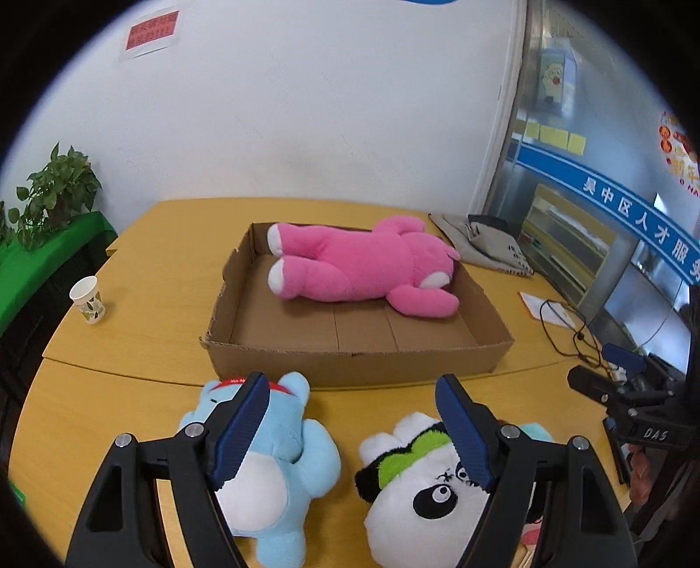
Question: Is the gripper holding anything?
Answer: No, the gripper jaws are open and don't appear to be holding anything.

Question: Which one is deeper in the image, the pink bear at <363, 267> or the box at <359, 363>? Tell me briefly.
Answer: The pink bear.

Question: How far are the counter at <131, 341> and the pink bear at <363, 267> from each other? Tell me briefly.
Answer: The distance is about 16.5in.

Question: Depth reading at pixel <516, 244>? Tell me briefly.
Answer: Close to 32.0in.

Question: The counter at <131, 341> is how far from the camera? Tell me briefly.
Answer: Around 13.0in.

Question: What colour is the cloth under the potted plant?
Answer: Bright green

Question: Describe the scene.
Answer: Several plush toys are on and around a wooden-topped table, with one lying in an open cardboard box and others near the gripper. A paper cup, a folded cloth and some cables are also on the table. Behind it are a pale wall, a glass partition and a leafy potted plant.

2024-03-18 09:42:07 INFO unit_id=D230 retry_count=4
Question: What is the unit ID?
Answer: The unit ID is D230.

